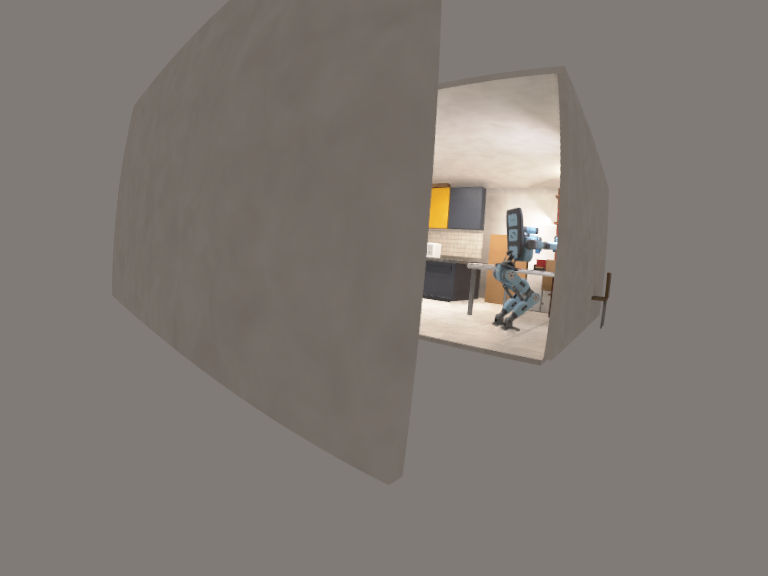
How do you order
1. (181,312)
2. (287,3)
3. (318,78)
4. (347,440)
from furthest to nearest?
(181,312) → (287,3) → (318,78) → (347,440)

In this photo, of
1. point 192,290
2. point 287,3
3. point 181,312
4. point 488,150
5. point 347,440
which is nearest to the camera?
point 347,440

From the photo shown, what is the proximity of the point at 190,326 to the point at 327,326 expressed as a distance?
1.33m

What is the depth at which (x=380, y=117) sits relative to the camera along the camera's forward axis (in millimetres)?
1131

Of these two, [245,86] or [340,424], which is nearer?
[340,424]

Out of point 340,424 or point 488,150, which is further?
point 488,150

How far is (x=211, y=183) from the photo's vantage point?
1918 mm

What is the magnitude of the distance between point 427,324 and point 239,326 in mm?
3006

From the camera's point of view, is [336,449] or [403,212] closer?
[403,212]

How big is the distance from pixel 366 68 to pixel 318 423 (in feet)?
4.42

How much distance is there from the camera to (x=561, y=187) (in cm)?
289.9

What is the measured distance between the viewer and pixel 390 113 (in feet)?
3.62

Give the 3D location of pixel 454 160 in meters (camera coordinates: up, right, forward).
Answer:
(2.380, 1.316, 6.485)

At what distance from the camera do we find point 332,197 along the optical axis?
127.1 centimetres

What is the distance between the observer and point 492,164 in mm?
6406

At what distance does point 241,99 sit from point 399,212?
1.33m

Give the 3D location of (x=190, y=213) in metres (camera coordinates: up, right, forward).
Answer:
(0.482, -1.252, 2.116)

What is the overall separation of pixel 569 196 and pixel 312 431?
9.321 ft

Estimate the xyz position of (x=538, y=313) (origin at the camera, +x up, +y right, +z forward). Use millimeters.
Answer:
(-476, 2884, 6428)

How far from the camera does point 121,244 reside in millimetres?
3661

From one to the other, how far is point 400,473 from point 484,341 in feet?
8.73

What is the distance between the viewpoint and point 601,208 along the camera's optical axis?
5453mm

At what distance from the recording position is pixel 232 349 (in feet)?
5.74
